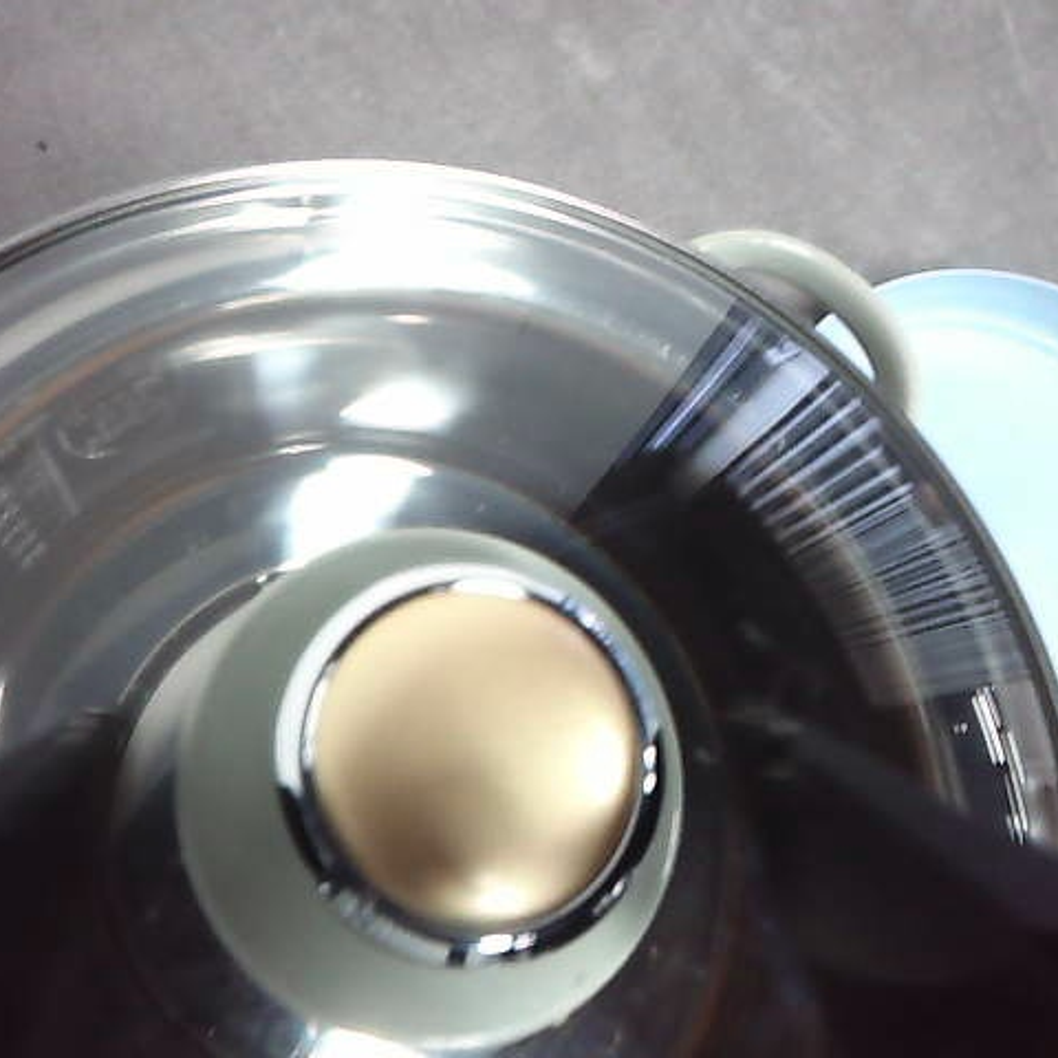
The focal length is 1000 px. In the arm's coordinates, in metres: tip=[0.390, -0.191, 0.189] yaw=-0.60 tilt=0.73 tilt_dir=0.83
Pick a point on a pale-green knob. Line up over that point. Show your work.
Pale-green knob: at (466, 770)
Where the gripper would land: (425, 732)
Error right in the image ≈ 0.001 m
Error up in the image ≈ -0.009 m
Image right, in the arm's axes = (cos(yaw), sin(yaw)) = (cos(-0.60), sin(-0.60)) = (0.825, -0.565)
Image up, in the arm's axes = (-sin(yaw), cos(yaw)) = (0.565, 0.825)
Move = error right * image right + error up * image up = 0.001 * (0.825, -0.565) + (-0.009) * (0.565, 0.825) = (-0.004, -0.008) m
New position = tip + move = (0.390, -0.191) + (-0.004, -0.008) = (0.386, -0.199) m
Length of the move = sqrt((-0.004)^2 + (-0.008)^2) = 0.009 m
Already lined up (within 0.02 m)? 0.009 < 0.02, so yes
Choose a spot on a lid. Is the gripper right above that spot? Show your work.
Lid: at (212, 439)
Where the gripper would land: (425, 732)
Error right in the image ≈ -0.036 m
Error up in the image ≈ 0.065 m
Image right, in the arm's axes = (cos(yaw), sin(yaw)) = (cos(-0.60), sin(-0.60)) = (0.825, -0.565)
Image up, in the arm's axes = (-sin(yaw), cos(yaw)) = (0.565, 0.825)
Move = error right * image right + error up * image up = -0.036 * (0.825, -0.565) + 0.065 * (0.565, 0.825) = (0.007, 0.074) m
New position = tip + move = (0.390, -0.191) + (0.007, 0.074) = (0.397, -0.117) m
Length of the move = sqrt(0.007^2 + 0.074^2) = 0.074 m
Lined up (within 0.02 m)? 0.074 >= 0.02, so no
